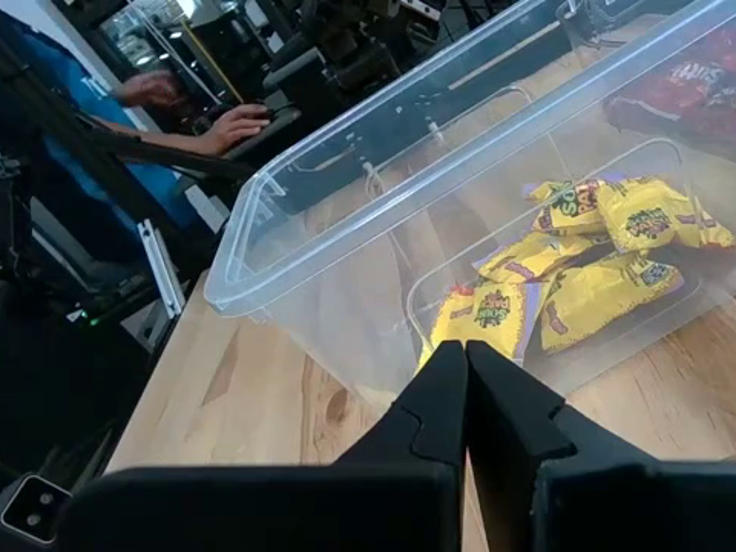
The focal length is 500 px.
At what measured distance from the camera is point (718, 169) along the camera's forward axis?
188mm

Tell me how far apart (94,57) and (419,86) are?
145.06 inches

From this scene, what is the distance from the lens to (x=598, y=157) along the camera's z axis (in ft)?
0.586

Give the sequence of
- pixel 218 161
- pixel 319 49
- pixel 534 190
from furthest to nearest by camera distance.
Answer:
pixel 218 161, pixel 319 49, pixel 534 190

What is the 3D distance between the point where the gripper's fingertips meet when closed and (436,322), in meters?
0.107

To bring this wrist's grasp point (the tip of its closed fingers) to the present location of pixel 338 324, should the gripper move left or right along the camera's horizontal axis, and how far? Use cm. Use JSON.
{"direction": "left", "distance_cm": 3.4}

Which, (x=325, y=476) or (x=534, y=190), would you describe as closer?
(x=325, y=476)

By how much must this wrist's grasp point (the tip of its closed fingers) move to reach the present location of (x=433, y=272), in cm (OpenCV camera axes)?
(0.4, -2.0, 9.2)

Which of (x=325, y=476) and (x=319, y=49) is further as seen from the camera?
(x=319, y=49)

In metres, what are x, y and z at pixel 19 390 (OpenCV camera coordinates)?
(-1.484, 0.489, 2.281)

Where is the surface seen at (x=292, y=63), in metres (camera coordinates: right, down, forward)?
(-0.161, -0.458, 1.089)

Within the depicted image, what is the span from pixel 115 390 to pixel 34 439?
1.571ft

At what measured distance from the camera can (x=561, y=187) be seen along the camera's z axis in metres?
0.183

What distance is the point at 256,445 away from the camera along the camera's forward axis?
37.0 cm

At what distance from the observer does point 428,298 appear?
0.207 metres

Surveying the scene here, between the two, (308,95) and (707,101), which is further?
(308,95)

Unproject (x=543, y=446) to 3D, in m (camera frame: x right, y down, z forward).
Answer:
(0.022, 0.022, 0.060)

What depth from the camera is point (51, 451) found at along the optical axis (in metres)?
2.275

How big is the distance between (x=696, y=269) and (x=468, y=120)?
0.580 feet

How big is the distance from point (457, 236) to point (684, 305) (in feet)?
0.433

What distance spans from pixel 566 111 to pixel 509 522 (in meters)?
0.138

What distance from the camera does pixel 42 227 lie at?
114.34 inches

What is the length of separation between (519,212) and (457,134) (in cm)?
16.6

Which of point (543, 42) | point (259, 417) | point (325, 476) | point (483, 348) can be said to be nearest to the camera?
point (325, 476)

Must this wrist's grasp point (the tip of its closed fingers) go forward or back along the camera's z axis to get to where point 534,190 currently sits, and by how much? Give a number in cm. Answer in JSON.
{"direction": "forward", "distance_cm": 7.6}

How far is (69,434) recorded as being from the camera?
2.379 metres

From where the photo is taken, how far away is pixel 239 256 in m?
0.235
